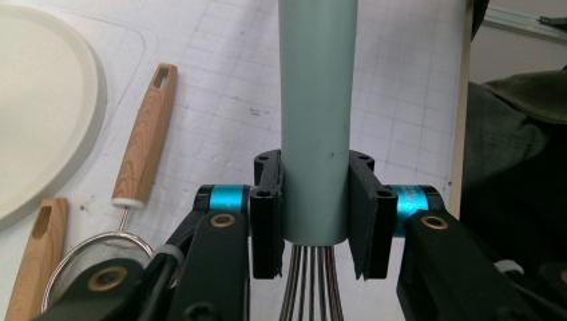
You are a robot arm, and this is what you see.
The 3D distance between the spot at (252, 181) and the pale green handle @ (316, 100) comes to 0.146m.
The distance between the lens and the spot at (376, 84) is 0.251m.
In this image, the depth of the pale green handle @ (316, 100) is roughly 0.081m.
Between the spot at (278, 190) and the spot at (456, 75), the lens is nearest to the spot at (278, 190).
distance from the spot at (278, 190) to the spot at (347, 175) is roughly 0.024m
